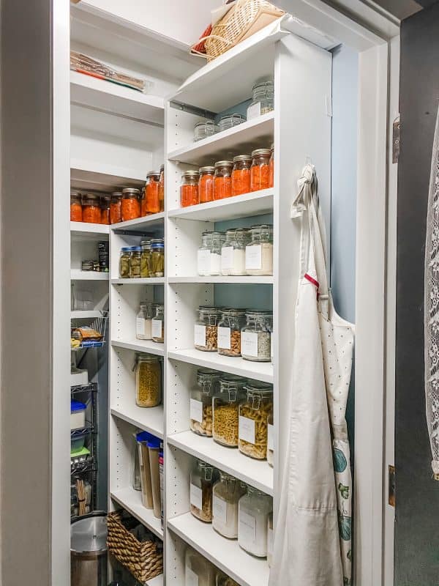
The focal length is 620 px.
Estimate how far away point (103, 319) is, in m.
3.330
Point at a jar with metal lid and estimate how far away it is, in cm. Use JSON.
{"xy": [255, 420], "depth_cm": 237.0}
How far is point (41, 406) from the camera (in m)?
1.250
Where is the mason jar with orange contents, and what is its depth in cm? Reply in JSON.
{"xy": [260, 169], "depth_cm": 231.5}
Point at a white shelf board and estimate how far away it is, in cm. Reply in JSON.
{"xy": [229, 142], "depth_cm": 245.8}
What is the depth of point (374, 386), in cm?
197.3
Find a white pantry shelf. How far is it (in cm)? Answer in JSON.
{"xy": [226, 459], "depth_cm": 241.0}
